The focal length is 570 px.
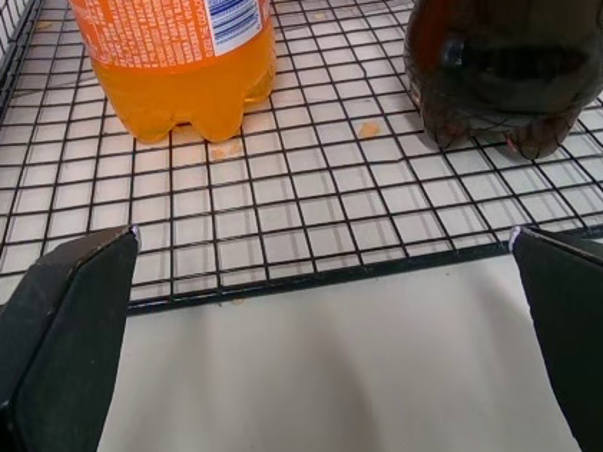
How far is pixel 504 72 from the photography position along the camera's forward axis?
0.159 metres

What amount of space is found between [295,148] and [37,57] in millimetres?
145

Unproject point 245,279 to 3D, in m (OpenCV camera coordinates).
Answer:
(-0.016, 0.015, 0.160)

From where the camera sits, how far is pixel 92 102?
0.762 feet

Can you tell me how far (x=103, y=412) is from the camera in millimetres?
84

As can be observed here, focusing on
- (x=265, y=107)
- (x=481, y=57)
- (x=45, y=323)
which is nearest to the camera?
(x=45, y=323)

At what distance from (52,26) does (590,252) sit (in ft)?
0.928

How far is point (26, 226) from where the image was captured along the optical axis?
0.594ft

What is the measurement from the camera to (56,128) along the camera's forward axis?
221 millimetres

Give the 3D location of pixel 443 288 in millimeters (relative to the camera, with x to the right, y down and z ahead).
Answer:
(38, 17, 153)

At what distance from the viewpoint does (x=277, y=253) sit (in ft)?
0.544

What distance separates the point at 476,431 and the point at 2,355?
10.1 centimetres

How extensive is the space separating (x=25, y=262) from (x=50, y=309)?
0.374ft

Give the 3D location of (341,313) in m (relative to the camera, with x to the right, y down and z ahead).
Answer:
(0.010, 0.023, 0.150)

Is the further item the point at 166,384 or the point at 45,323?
the point at 166,384

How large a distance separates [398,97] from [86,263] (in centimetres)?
16.4

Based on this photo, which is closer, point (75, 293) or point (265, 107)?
point (75, 293)

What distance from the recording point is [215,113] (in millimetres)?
191

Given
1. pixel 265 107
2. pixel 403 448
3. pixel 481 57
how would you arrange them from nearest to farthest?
pixel 403 448
pixel 481 57
pixel 265 107

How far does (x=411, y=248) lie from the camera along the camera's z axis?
0.539ft

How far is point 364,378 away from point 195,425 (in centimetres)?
4.1

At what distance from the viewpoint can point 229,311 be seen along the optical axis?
152 millimetres

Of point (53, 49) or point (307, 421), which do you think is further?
point (53, 49)
